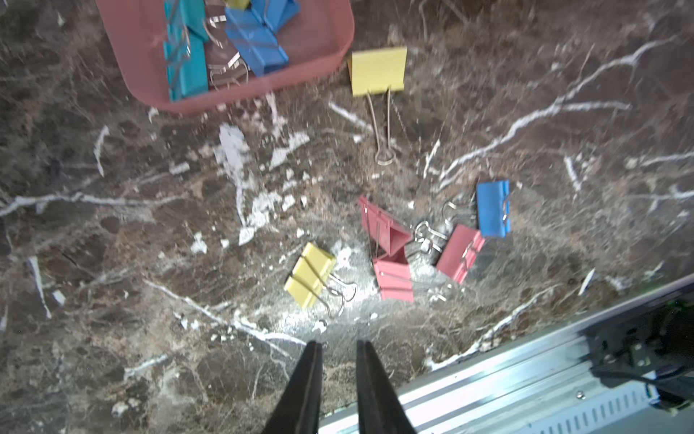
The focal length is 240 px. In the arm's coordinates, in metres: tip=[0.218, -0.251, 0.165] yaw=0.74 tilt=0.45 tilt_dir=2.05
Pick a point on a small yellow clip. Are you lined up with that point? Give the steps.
Small yellow clip: at (309, 273)
Where the gripper would land: (322, 266)
Gap right in the image: about -0.012 m
Gap up in the image: about -0.007 m
Image right, in the arm's axes = (cos(yaw), sin(yaw)) = (cos(0.74), sin(0.74)) = (0.738, 0.674)
Image up, in the arm's axes = (-sin(yaw), cos(yaw)) = (-0.674, 0.738)
Move = gap right * image right + gap up * image up = -0.012 * (0.738, 0.674) + (-0.007) * (-0.674, 0.738) = (-0.004, -0.013) m
Target = tip + move = (0.218, -0.251) + (-0.004, -0.013) = (0.214, -0.264) m
Length of the move = sqrt((-0.004)^2 + (-0.013)^2) = 0.014 m
Lined up (within 0.02 m)? 0.014 < 0.02, so yes
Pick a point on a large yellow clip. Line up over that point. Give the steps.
Large yellow clip: at (378, 71)
Where the gripper would land: (322, 266)
Gap right in the image: about 0.053 m
Gap up in the image: about 0.171 m
Image right, in the arm's axes = (cos(yaw), sin(yaw)) = (cos(0.74), sin(0.74)) = (0.738, 0.674)
Image up, in the arm's axes = (-sin(yaw), cos(yaw)) = (-0.674, 0.738)
Move = gap right * image right + gap up * image up = 0.053 * (0.738, 0.674) + 0.171 * (-0.674, 0.738) = (-0.076, 0.162) m
Target = tip + move = (0.218, -0.251) + (-0.076, 0.162) = (0.142, -0.089) m
Length of the move = sqrt((-0.076)^2 + 0.162^2) = 0.179 m
Lined up before moving (within 0.02 m)? 0.179 >= 0.02, so no
